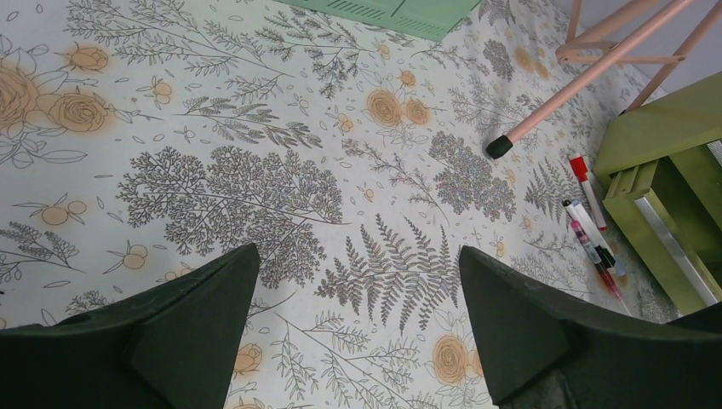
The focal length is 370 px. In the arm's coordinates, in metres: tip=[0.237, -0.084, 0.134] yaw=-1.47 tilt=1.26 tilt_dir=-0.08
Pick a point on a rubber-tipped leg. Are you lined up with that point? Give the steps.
Rubber-tipped leg: pixel (497, 148)
Spot straight below the gripper: (267, 287)
Gap right in the picture ≈ 0.238 m
Gap up in the picture ≈ 0.165 m
Picture right, in the arm's axes = (cos(yaw), sin(yaw)) = (cos(-1.47), sin(-1.47)) = (0.101, -0.995)
Picture up, in the arm's axes = (-sin(yaw), cos(yaw)) = (0.995, 0.101)
Move = gap right × picture right + gap up × picture up = 0.238 × (0.101, -0.995) + 0.165 × (0.995, 0.101) = (0.188, -0.220) m
New position = tip + move = (0.237, -0.084) + (0.188, -0.220) = (0.425, -0.304) m
Distance to move = √(0.188² + (-0.220)²) = 0.289 m
Lined up (within 0.02 m)? 0.289 ≥ 0.02, so no
